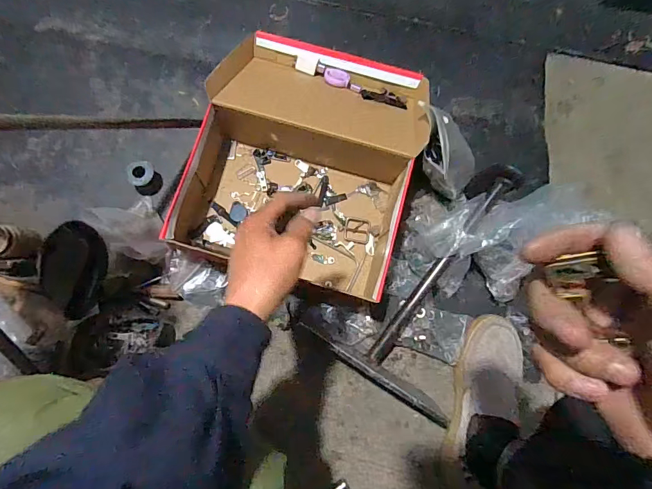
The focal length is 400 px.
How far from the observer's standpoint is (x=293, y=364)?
0.670 metres

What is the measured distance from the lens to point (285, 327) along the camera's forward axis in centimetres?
67.5

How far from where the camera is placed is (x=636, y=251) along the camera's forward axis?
0.624 feet

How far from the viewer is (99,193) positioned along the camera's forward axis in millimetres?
688

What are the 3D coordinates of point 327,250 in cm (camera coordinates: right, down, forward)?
(0.0, 0.9, 69.7)

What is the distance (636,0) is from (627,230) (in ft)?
2.813

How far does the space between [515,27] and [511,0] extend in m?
0.063

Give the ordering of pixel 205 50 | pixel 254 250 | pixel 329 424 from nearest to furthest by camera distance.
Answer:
1. pixel 254 250
2. pixel 329 424
3. pixel 205 50

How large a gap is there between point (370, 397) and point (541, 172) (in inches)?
20.11

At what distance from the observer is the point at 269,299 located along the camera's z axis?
12.97 inches

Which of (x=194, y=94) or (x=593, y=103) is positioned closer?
(x=194, y=94)

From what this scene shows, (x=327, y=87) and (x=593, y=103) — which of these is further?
(x=593, y=103)

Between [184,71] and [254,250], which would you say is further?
[184,71]

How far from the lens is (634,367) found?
0.703 ft

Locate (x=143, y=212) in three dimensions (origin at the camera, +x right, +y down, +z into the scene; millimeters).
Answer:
(-313, -55, 657)

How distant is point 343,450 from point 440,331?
0.245 m

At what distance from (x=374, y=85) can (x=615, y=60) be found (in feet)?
1.651

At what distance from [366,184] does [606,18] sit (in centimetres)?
57.2

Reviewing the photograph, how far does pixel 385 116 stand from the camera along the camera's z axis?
27.67 inches

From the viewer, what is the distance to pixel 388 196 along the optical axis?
0.721 meters

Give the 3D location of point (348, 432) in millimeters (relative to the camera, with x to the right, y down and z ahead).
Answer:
(33, 299, 662)

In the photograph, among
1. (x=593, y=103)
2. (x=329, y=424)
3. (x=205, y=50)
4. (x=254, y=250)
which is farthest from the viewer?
(x=593, y=103)

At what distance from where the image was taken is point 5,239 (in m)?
0.575
